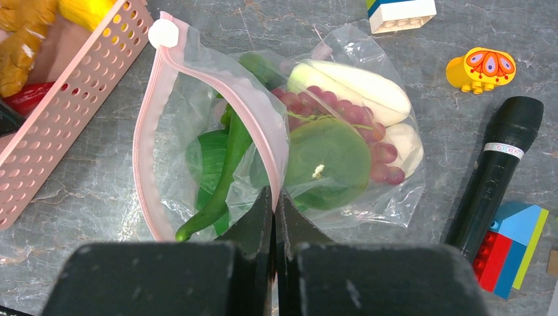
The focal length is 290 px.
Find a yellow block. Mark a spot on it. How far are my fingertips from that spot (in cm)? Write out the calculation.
Where the fingertips would meet: pixel (274, 191), depth ~ 15.0 cm
Yellow block: pixel (537, 232), depth ~ 31.9 cm
Ahead = object depth - fingertip depth = 31.9 - 15.0 = 16.9 cm
Right of the fingertips ~ 29.6 cm
Down from the fingertips ~ 6.6 cm
Straight-line distance = sqrt(ahead**2 + right**2 + down**2) = sqrt(16.9**2 + 29.6**2 + 6.6**2) = 34.7 cm
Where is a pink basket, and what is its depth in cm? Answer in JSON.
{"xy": [33, 148], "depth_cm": 25.0}
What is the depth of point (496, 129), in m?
0.327
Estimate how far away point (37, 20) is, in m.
0.278
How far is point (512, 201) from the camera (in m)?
0.347
